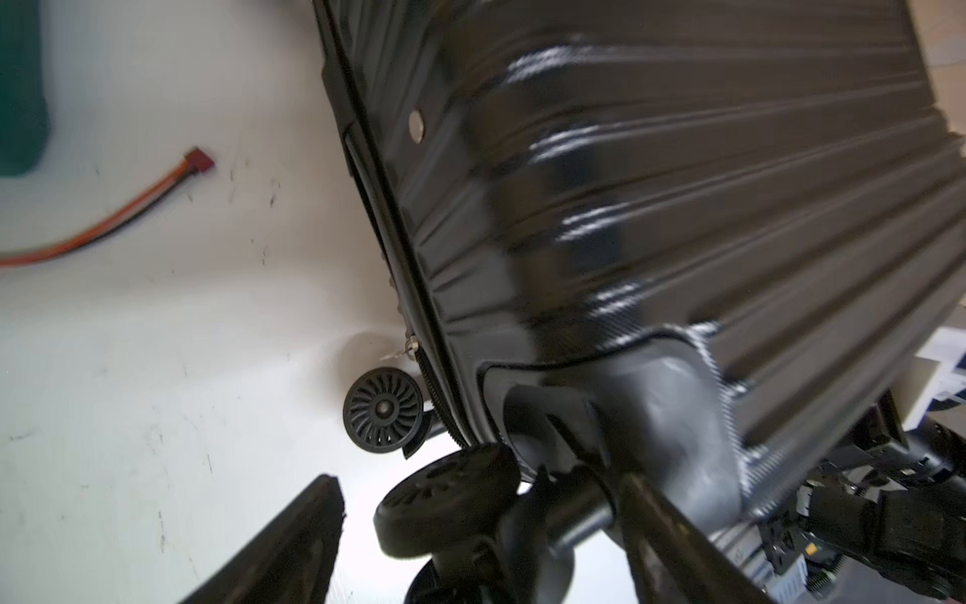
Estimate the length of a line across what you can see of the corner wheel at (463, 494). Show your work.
Physical size ~ 4.6 cm
Edge pixels: (376, 534), (516, 471)
Size in the image = sqrt((516 - 376)**2 + (534 - 471)**2) = 154 px
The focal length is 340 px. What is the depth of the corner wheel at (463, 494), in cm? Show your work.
Distance = focal length * physical size / size in the image = 340 * 4.6 / 154 = 10.2 cm
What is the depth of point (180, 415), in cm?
21.4
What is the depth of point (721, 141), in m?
0.107
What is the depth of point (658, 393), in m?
0.094
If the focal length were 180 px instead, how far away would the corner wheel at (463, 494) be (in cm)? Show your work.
Distance = focal length * physical size / size in the image = 180 * 4.6 / 154 = 5.4 cm
